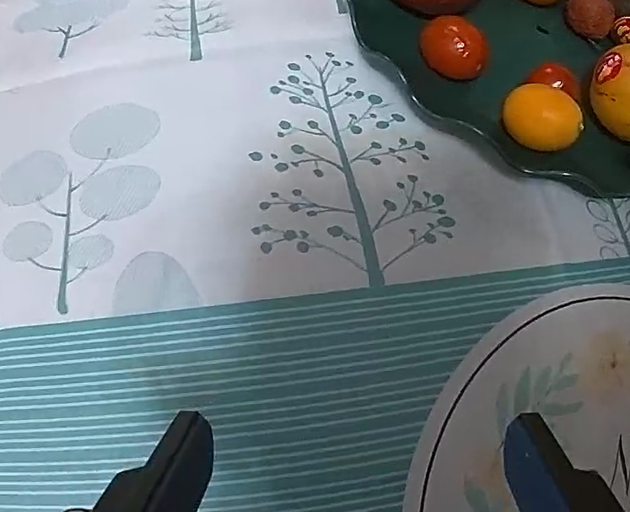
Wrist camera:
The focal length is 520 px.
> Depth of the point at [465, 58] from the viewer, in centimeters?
22.4 centimetres
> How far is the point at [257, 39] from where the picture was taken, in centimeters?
25.5 centimetres
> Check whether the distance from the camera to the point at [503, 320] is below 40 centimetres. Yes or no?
yes
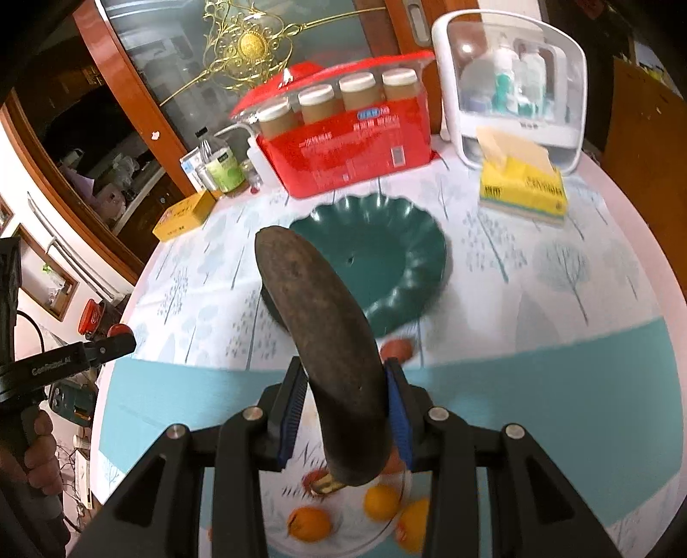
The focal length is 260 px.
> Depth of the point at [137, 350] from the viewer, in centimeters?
39.2 centimetres
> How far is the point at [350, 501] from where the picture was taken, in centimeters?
19.0 centimetres
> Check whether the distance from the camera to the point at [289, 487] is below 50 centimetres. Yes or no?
yes
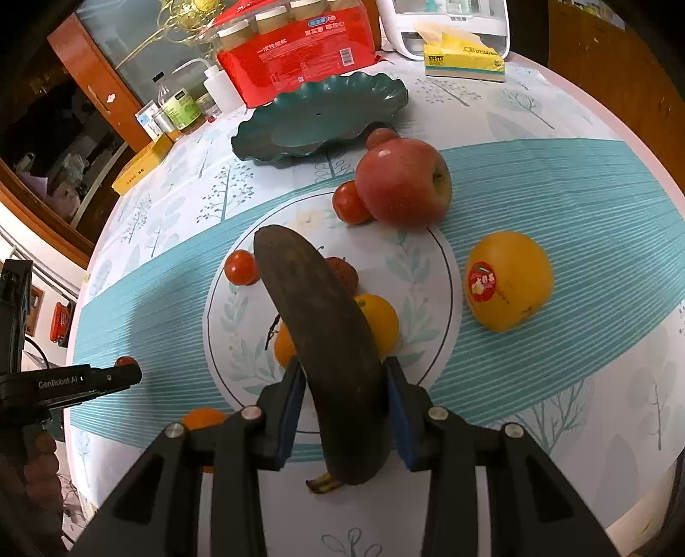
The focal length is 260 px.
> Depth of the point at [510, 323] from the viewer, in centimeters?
11.6 centimetres
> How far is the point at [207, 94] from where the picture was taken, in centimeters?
41.4 centimetres
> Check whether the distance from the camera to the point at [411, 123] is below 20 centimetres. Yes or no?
no
